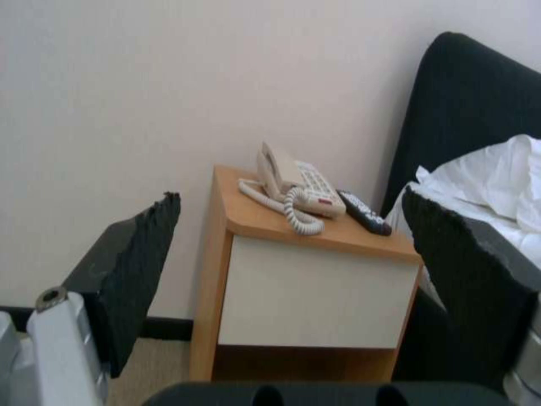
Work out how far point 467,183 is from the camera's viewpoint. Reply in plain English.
Point 467,183 appears at a camera distance of 723 mm.
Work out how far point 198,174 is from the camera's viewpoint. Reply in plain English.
Point 198,174 appears at a camera distance of 728 mm.
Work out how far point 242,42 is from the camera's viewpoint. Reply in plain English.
Point 242,42 appears at a camera distance of 671 mm.
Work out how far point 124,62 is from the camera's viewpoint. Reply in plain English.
Point 124,62 appears at a camera distance of 619 mm.
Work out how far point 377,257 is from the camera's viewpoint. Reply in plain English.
Point 377,257 appears at a camera distance of 474 mm.
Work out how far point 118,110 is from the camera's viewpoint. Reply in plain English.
Point 118,110 appears at a camera distance of 642 mm.
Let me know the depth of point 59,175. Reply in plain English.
Along the camera's viewing axis, point 59,175 is 647 mm out.
